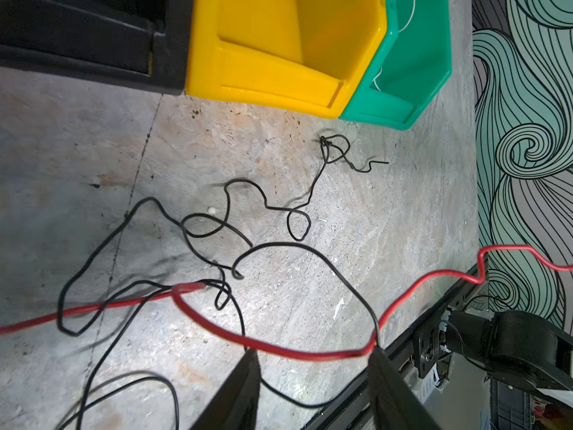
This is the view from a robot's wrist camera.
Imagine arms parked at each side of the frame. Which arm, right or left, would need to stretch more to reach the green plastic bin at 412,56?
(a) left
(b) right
a
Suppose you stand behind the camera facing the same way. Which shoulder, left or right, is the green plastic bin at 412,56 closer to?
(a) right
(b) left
a
